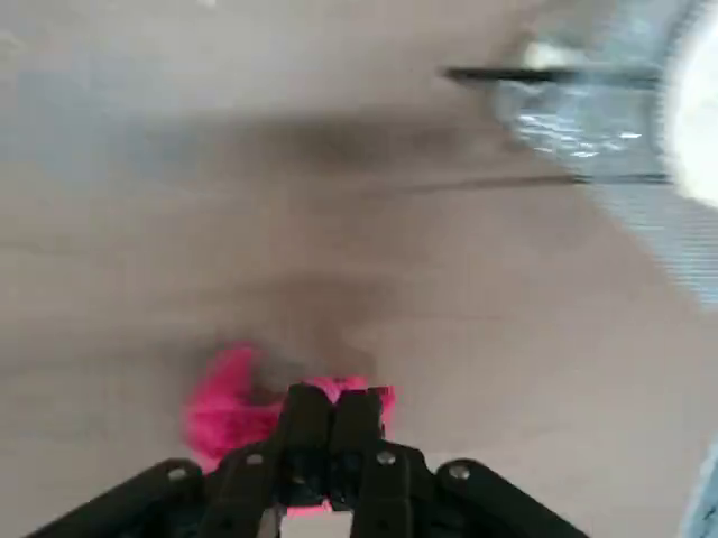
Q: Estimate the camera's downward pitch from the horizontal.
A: ~66 deg
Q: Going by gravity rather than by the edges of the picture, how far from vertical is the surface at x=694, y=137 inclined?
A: ~83 deg
